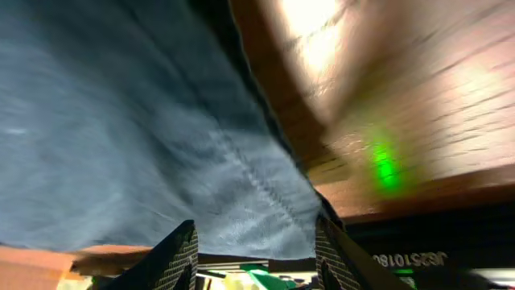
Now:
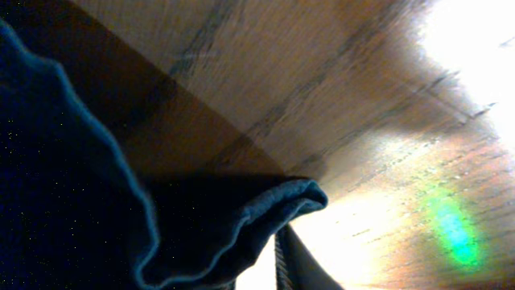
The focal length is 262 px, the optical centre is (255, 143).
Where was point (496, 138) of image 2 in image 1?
[453, 87]
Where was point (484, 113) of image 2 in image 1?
[453, 66]
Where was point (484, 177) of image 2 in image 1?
[433, 118]
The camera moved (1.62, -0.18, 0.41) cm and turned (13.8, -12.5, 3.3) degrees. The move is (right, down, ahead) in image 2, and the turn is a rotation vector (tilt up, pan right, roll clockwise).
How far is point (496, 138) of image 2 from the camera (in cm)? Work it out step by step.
Match in image 1: (453, 87)
Lens distortion: small
With the camera's turn undone = (453, 87) rotated by (-13.8, 12.5, -3.3) degrees = (551, 131)
Disparity in x = 551 − 496 = 55 px
Pixels from centre = 551 − 255 = 296 px
Depth = (focal length × move right − pixels from centre × move ahead) ÷ disparity = (262 × 1.62 − 296 × 0.41) ÷ 55 = (424.44 − 121.36) ÷ 55 = 303.08 ÷ 55 = 5.5 cm
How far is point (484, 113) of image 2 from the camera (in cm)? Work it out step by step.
Match in image 1: (453, 66)
Lens distortion: small
With the camera's turn undone = (453, 66) rotated by (-13.8, 12.5, -3.3) degrees = (543, 107)
Disparity in x = 543 − 484 = 59 px
Pixels from centre = 543 − 255 = 288 px
Depth = (focal length × move right − pixels from centre × move ahead) ÷ disparity = (262 × 1.62 − 288 × 0.41) ÷ 59 = (424.44 − 118.08) ÷ 59 = 306.36 ÷ 59 = 5.2 cm
